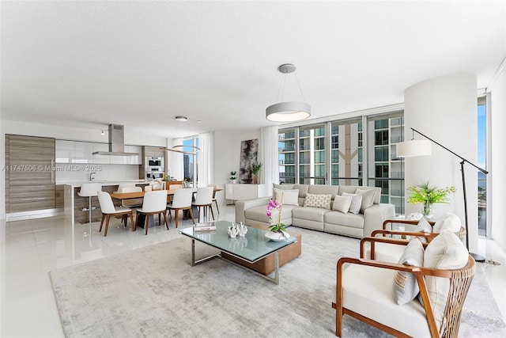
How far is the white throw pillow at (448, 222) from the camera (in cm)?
208.2
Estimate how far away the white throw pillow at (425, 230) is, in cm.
232.0
